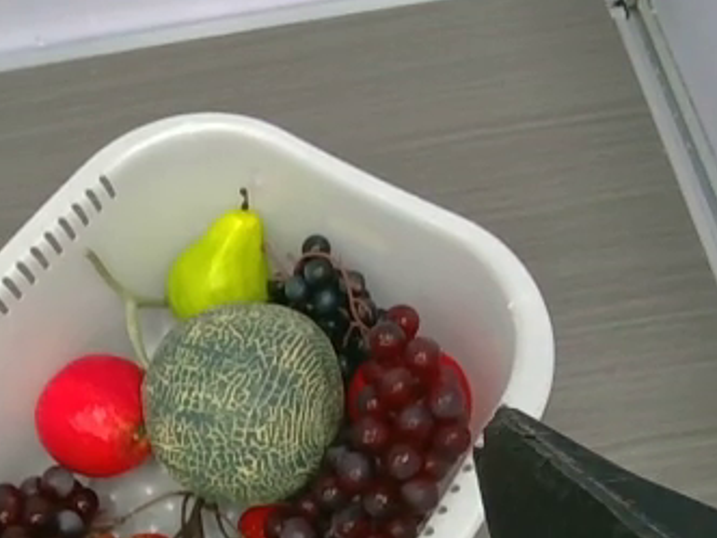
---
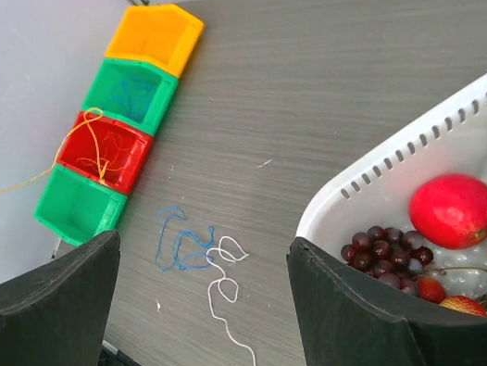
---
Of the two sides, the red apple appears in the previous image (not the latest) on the left.
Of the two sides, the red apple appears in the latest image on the right.
